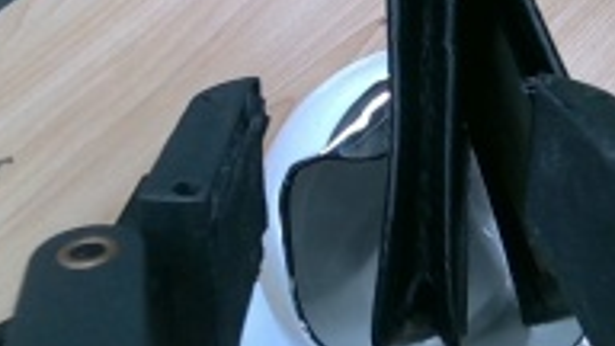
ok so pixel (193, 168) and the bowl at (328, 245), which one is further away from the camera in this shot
The bowl at (328, 245)
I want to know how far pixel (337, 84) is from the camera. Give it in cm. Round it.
~24 cm
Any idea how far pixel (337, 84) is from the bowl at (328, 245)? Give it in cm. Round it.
~6 cm
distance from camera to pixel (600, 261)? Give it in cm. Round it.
~8 cm
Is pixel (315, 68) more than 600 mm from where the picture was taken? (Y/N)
N
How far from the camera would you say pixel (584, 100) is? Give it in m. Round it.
~0.09 m
